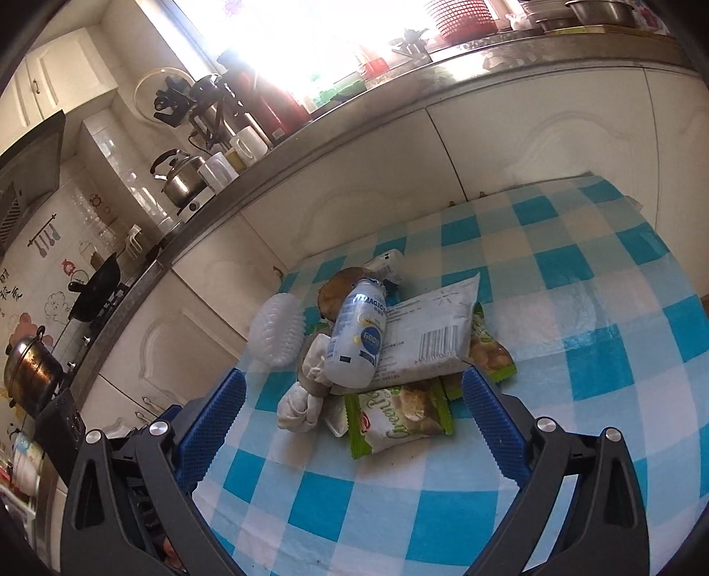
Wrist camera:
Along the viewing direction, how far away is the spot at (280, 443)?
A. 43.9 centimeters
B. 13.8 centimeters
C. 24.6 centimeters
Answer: C
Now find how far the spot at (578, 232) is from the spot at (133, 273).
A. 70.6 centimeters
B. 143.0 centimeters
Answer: B
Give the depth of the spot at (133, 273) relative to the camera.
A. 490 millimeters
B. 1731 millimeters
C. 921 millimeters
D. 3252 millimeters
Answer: C
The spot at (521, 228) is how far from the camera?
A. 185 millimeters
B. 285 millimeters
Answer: B
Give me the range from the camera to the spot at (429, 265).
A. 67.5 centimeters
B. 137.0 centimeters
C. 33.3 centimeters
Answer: C
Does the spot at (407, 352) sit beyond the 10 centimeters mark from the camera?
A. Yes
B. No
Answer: A
